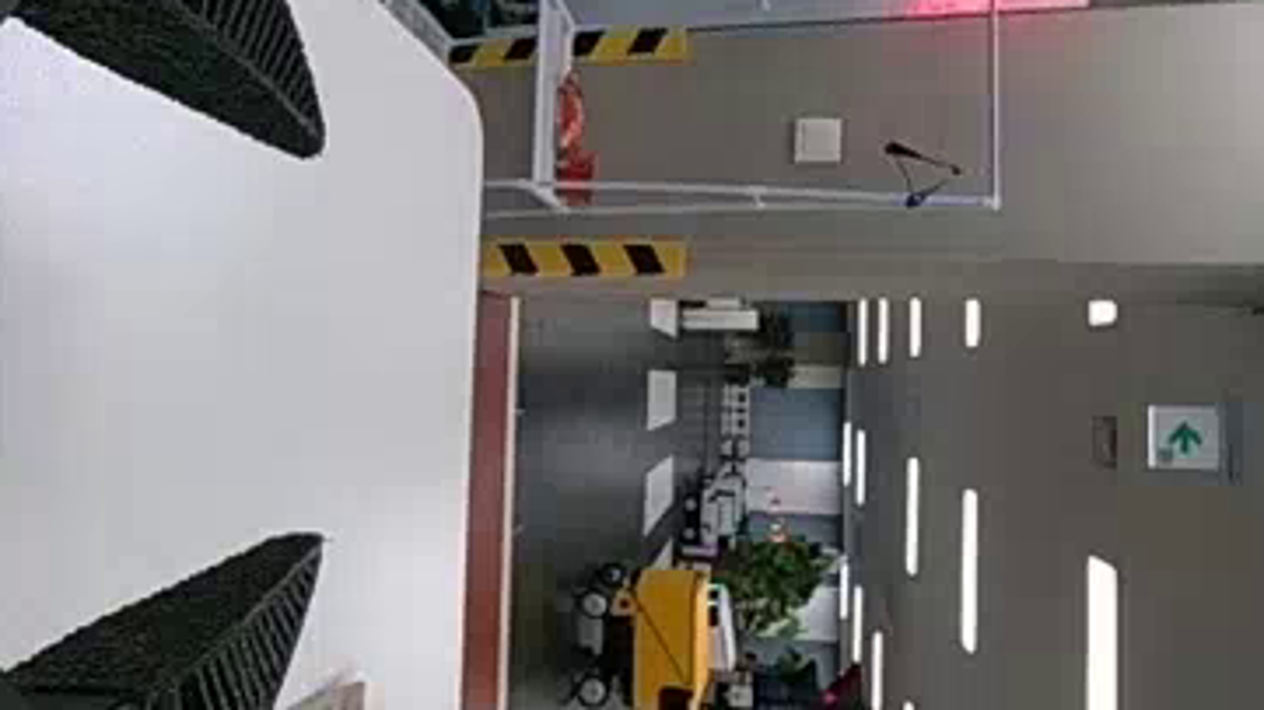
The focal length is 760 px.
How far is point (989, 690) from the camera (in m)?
5.54
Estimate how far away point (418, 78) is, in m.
0.50
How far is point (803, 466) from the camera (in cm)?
1369.2
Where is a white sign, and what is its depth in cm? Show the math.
Location: (1188, 442)
Endpoints: (1150, 438), (1223, 438)
Size in the image = 1223 − 1150 = 73 px
Actual size ≈ 24.5 cm
Depth = focal length × actual size ÷ size in the image = 760 × 24.5 ÷ 73 = 255.1 cm
